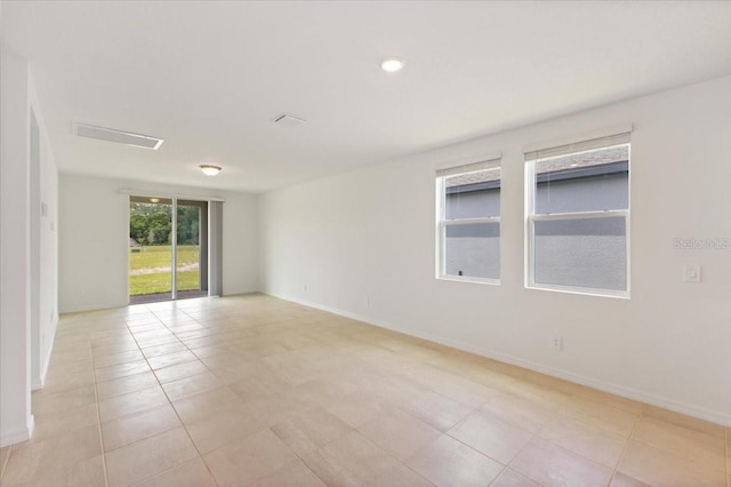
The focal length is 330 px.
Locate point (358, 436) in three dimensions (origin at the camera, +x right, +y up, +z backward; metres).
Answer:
(-0.05, -1.25, -2.14)

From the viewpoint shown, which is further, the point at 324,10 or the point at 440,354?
the point at 440,354

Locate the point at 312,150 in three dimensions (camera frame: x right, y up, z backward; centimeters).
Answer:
(-67, 117, -418)

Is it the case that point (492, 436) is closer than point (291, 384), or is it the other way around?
point (492, 436)

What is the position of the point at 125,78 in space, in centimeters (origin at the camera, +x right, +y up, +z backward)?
(-169, 116, -233)

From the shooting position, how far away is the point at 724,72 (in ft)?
7.39

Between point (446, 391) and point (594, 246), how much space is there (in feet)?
6.05

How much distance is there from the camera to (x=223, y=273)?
751cm

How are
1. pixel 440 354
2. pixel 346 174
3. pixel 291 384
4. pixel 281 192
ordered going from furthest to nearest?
pixel 281 192
pixel 346 174
pixel 440 354
pixel 291 384

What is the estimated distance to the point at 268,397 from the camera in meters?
2.68

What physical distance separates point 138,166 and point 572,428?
20.1ft

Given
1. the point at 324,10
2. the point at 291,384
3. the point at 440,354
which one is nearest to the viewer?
the point at 324,10

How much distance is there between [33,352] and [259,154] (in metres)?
2.98

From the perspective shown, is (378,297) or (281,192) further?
(281,192)

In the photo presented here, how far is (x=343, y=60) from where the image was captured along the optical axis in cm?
210

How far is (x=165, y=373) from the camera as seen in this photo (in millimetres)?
3137

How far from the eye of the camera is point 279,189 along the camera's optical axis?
720cm

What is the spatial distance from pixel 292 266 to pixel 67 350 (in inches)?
145

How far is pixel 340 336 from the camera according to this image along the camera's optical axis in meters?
4.35

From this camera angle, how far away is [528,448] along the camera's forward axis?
79.2 inches

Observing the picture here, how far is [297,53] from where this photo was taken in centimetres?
202

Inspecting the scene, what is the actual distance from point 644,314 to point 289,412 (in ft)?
9.39

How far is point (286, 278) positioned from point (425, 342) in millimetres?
3899
